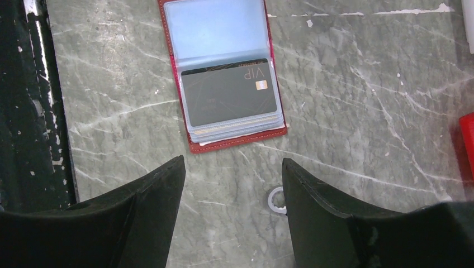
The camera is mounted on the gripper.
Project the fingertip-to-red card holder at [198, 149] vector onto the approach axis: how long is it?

~6.5 cm

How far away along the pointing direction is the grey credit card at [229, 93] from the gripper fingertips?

~9.8 cm

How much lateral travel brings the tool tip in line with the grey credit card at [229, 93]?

left 0.6 cm

